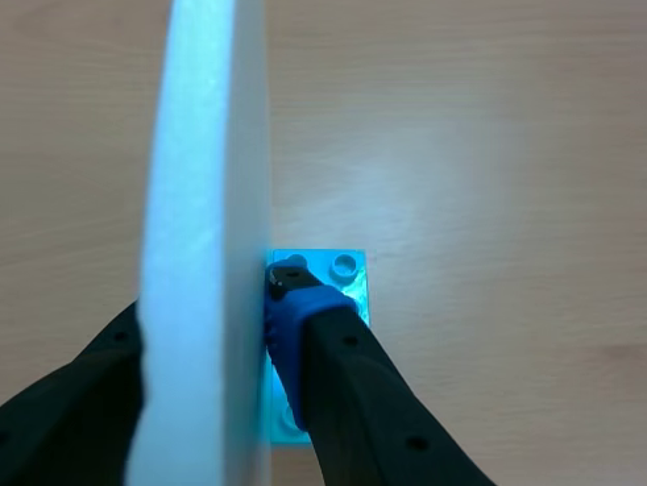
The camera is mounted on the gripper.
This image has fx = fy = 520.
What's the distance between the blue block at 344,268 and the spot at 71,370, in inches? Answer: 4.2 in
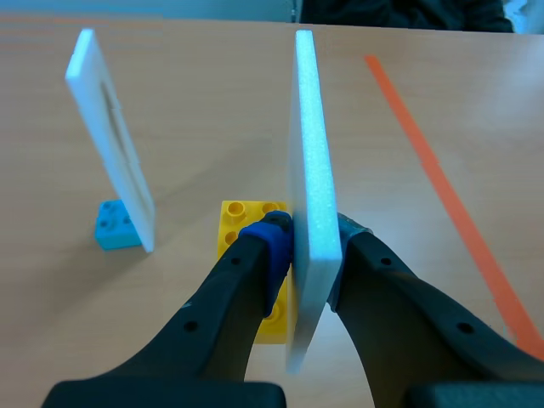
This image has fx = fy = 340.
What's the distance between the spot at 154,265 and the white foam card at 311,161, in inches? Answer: 7.6 in
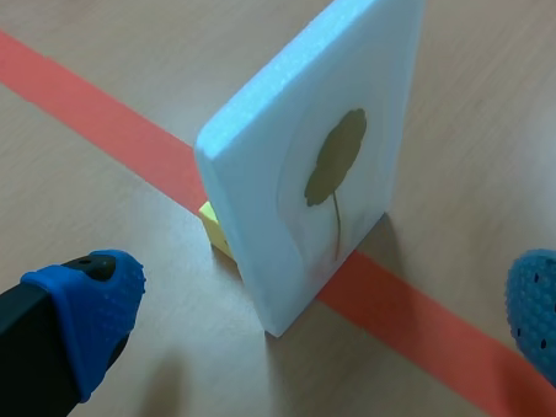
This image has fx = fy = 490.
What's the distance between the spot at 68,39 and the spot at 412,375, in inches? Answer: 7.1 in
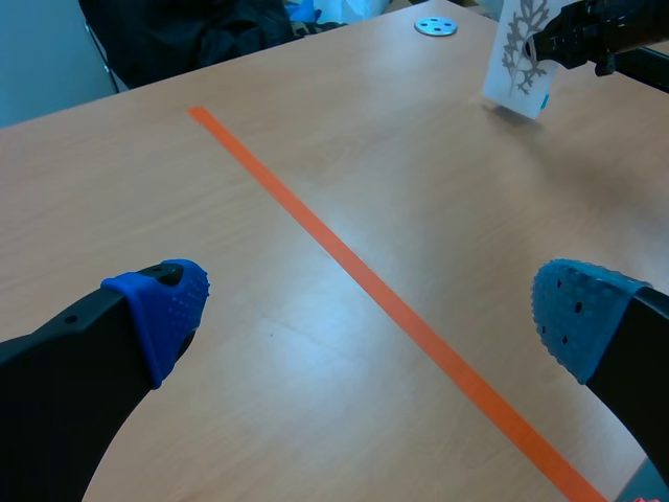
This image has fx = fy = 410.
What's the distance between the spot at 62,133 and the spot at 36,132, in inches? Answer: 1.3 in
